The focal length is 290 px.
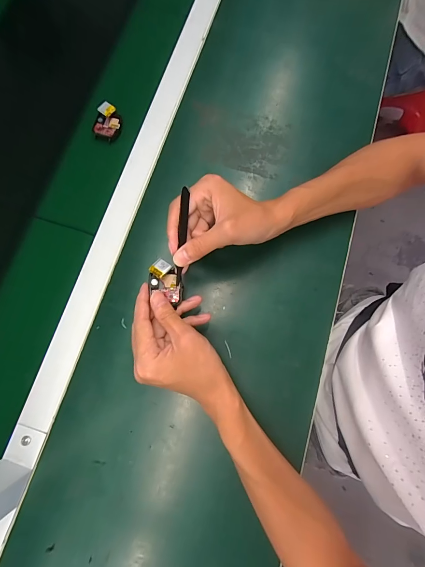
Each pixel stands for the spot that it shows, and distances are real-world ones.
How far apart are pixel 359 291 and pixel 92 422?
513 millimetres

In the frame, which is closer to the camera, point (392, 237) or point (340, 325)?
point (340, 325)

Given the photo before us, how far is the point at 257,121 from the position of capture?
45.1 centimetres

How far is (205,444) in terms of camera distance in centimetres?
35.2

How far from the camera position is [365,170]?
366 millimetres

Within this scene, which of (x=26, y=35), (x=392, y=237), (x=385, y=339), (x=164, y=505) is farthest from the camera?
(x=392, y=237)

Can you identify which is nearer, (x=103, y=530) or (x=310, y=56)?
(x=103, y=530)

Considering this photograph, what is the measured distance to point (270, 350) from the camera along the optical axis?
0.374 metres

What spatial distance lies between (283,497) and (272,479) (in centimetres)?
1.9

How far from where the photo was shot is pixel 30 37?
716 mm

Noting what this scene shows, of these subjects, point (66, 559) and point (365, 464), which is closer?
point (66, 559)

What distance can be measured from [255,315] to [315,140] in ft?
0.935

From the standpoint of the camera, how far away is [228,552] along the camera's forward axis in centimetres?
32.8

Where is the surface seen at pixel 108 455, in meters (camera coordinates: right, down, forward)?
(-0.123, 0.203, 0.348)

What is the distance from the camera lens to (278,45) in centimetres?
49.7

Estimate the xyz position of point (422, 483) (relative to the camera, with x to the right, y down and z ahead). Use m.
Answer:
(0.187, 0.178, 0.262)

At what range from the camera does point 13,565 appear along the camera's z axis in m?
0.315

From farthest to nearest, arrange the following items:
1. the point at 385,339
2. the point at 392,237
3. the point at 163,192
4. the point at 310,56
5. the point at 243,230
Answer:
the point at 392,237
the point at 310,56
the point at 163,192
the point at 385,339
the point at 243,230

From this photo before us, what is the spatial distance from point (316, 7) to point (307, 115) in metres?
0.232

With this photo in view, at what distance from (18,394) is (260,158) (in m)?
0.582

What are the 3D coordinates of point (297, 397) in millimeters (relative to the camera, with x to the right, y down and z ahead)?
(105, 141, 365)

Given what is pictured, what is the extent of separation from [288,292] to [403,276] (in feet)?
3.153

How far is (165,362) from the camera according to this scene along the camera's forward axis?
0.286 meters
